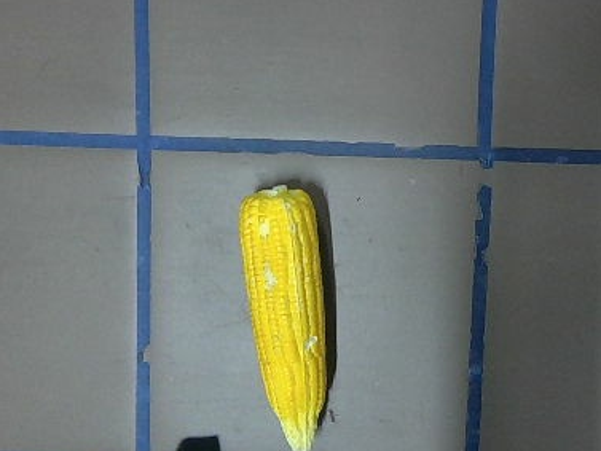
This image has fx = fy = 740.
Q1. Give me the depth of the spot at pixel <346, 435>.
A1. Around 55.0 centimetres.

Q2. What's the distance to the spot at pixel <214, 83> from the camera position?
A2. Around 52.1 centimetres.

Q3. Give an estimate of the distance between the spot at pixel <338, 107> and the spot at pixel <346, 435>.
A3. Around 23.9 centimetres.

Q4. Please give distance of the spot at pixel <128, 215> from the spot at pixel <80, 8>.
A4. Around 14.8 centimetres.

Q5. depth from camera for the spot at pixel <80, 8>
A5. Around 52.5 centimetres.

